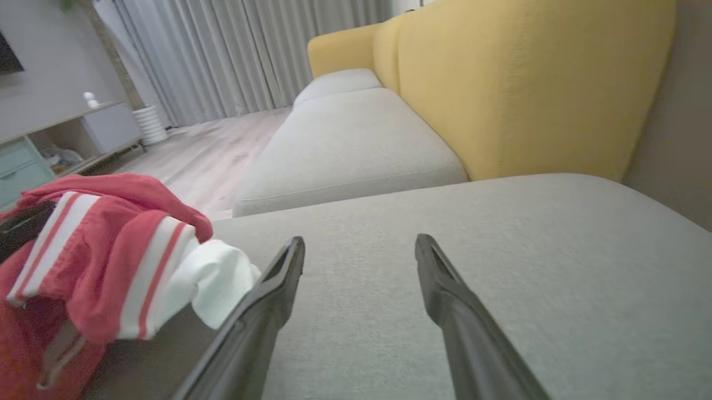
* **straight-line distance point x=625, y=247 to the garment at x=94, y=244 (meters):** 0.449
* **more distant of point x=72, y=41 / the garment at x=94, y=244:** point x=72, y=41
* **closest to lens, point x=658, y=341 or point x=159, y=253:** point x=159, y=253
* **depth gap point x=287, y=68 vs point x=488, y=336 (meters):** 3.238
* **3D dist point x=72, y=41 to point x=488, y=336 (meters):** 3.826
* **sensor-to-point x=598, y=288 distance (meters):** 0.242
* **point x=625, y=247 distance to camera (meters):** 0.277
